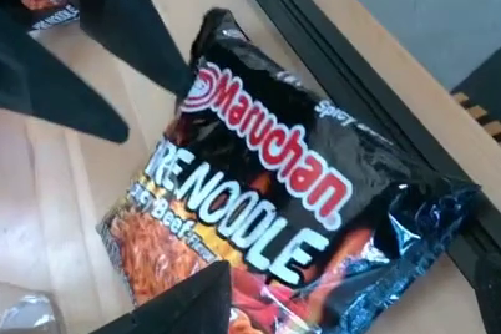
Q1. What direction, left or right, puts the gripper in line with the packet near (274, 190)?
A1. Left

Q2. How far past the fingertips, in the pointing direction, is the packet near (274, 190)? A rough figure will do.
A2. ~1 in

